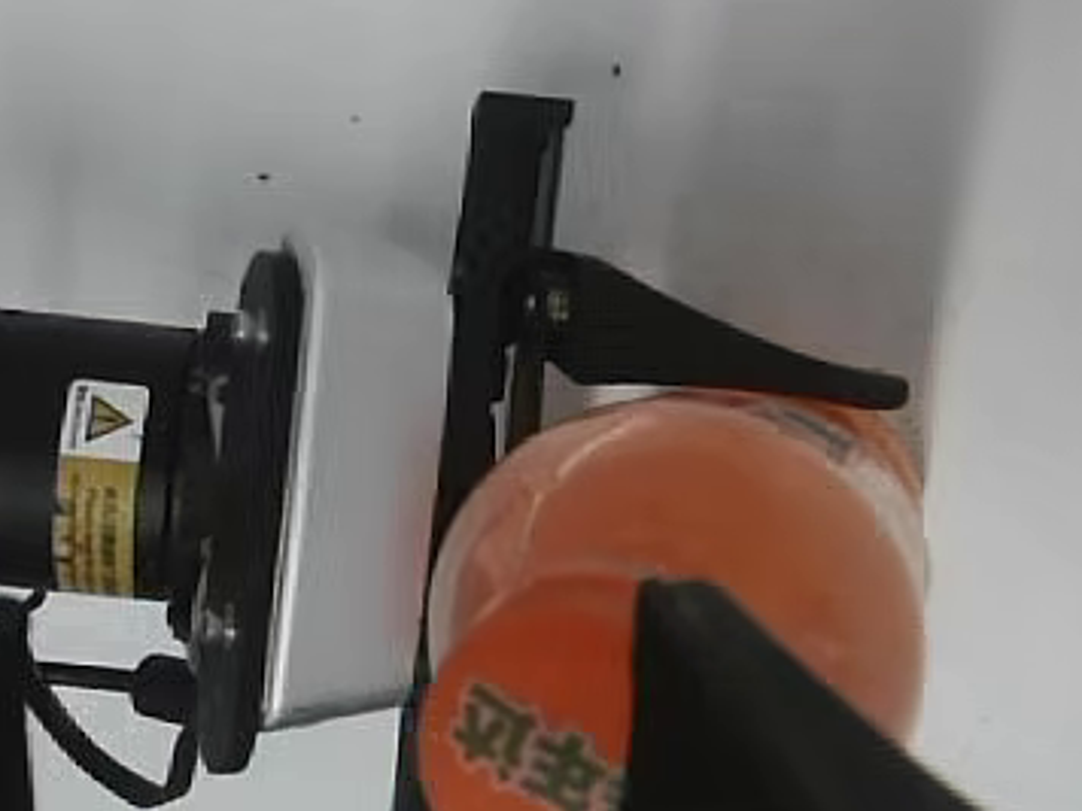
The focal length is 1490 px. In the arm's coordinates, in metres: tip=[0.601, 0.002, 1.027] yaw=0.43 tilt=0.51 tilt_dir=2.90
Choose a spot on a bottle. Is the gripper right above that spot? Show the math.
Bottle: at (770, 499)
Spot straight below the gripper: (503, 563)
Gap right in the image ≈ 0.027 m
Gap up in the image ≈ 0.005 m
Image right, in the arm's axes = (cos(yaw), sin(yaw)) = (cos(0.43), sin(0.43)) = (0.909, 0.417)
Image up, in the arm's axes = (-sin(yaw), cos(yaw)) = (-0.417, 0.909)
Move = gap right * image right + gap up * image up = 0.027 * (0.909, 0.417) + 0.005 * (-0.417, 0.909) = (0.022, 0.016) m
Goal = tip + move = (0.601, 0.002) + (0.022, 0.016) = (0.623, 0.018) m
Distance to move = sqrt(0.022^2 + 0.016^2) = 0.027 m
Lined up (within 0.02 m)? 0.027 >= 0.02, so no
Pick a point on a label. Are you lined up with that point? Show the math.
Label: at (101, 441)
Spot straight below the gripper: (503, 563)
Gap right in the image ≈ -0.096 m
Gap up in the image ≈ -0.002 m
Image right, in the arm's axes = (cos(yaw), sin(yaw)) = (cos(0.43), sin(0.43)) = (0.909, 0.417)
Image up, in the arm's axes = (-sin(yaw), cos(yaw)) = (-0.417, 0.909)
Move = gap right * image right + gap up * image up = -0.096 * (0.909, 0.417) + (-0.002) * (-0.417, 0.909) = (-0.086, -0.042) m
Goal = tip + move = (0.601, 0.002) + (-0.086, -0.042) = (0.515, -0.040) m
Distance to move = sqrt((-0.086)^2 + (-0.042)^2) = 0.096 m
Lined up (within 0.02 m)? 0.096 >= 0.02, so no
